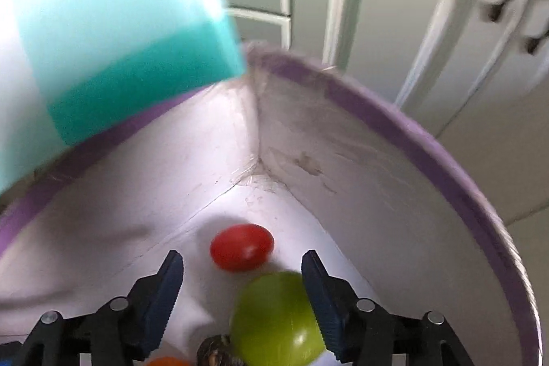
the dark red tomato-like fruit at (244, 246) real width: 0.043m
